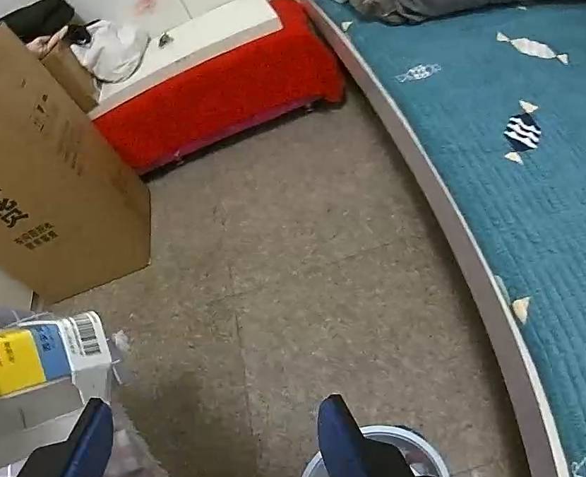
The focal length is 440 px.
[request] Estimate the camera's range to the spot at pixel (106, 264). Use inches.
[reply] 51 in
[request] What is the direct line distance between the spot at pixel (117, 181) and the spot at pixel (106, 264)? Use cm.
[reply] 27 cm
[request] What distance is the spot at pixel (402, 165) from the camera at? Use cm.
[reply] 127 cm
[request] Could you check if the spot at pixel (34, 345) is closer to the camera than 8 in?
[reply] yes
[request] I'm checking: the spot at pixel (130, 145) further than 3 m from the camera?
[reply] no
